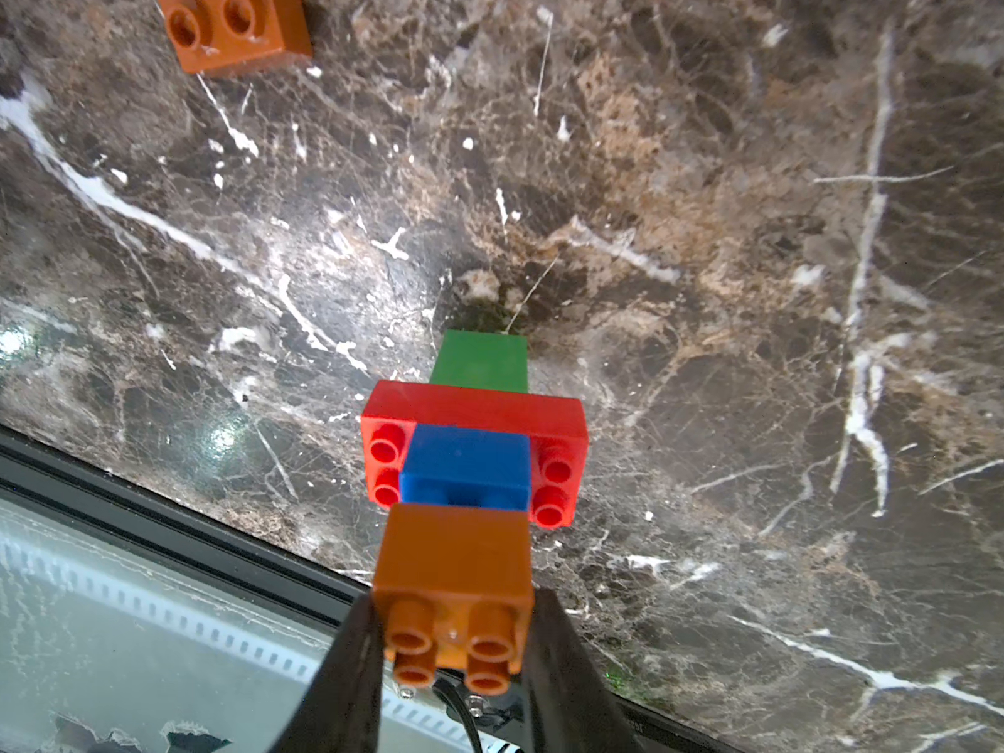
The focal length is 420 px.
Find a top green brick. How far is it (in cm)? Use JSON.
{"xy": [485, 362], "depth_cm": 14.9}
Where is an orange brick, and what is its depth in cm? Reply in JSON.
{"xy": [452, 592], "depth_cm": 8.2}
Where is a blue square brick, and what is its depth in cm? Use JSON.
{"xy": [464, 466], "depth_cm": 10.4}
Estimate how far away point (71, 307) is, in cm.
18.6
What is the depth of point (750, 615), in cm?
22.5
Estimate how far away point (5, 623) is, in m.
0.34
